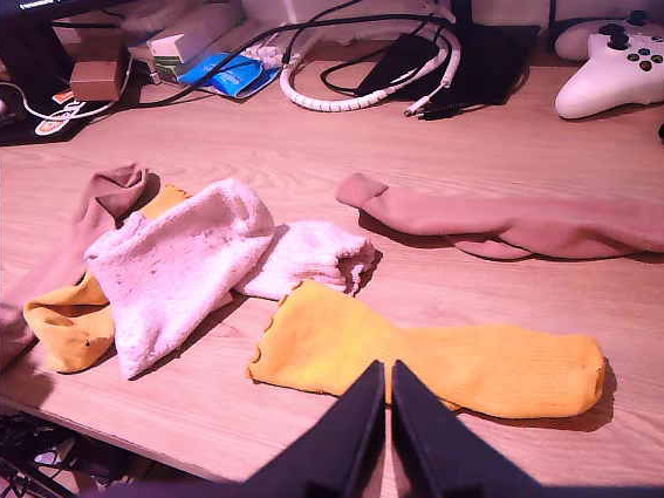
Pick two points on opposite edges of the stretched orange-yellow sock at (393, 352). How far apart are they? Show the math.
Actual span ≈ 21.5 cm
Opposite edges: (267, 328), (602, 392)
Apparent span = √((602 − 267)² + (392 − 328)²) = 341 px
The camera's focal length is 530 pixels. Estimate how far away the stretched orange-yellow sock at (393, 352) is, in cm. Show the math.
Depth = focal length × actual span ÷ apparent span = 530 × 21.5 ÷ 341 = 33.4 cm
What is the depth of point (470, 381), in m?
0.307
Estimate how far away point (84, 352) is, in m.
0.401
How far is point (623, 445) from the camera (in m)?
0.292
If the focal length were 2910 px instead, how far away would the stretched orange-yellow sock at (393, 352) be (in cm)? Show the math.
Depth = focal length × actual span ÷ apparent span = 2910 × 21.5 ÷ 341 = 183.5 cm
